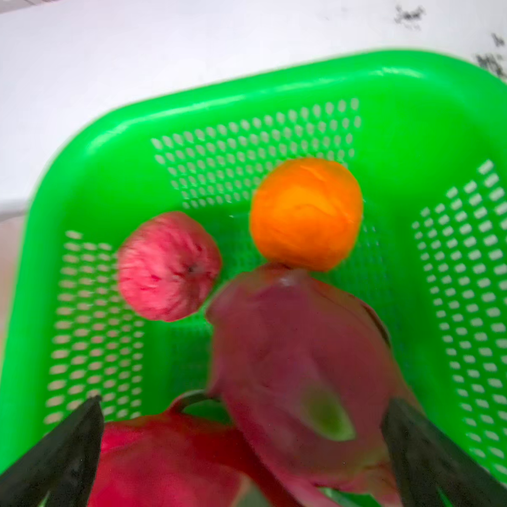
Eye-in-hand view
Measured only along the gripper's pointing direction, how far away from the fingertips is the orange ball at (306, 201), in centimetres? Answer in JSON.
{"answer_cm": 9.5}
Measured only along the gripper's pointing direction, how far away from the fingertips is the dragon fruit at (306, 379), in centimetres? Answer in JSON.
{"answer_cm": 2.1}
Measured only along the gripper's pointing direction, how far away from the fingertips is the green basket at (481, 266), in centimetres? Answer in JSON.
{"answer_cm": 7.1}
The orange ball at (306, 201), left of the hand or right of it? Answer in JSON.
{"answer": "right"}
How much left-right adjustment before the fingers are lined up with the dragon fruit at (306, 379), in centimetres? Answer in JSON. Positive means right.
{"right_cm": 2.5}
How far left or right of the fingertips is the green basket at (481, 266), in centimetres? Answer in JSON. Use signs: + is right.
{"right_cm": 12.6}
